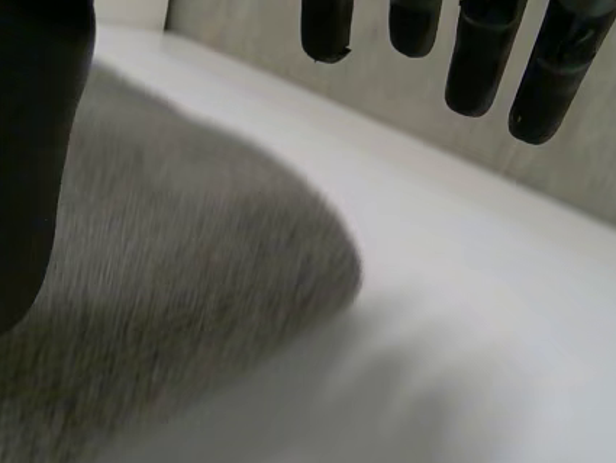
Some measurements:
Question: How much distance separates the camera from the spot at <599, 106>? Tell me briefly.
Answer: Roughly 56.6cm.

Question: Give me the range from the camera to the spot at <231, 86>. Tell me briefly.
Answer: 67.0cm, roughly.

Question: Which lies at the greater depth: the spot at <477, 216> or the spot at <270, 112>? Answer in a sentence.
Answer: The more distant is the spot at <270, 112>.

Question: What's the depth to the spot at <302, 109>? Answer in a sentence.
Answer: The spot at <302, 109> sits about 66.7cm away.

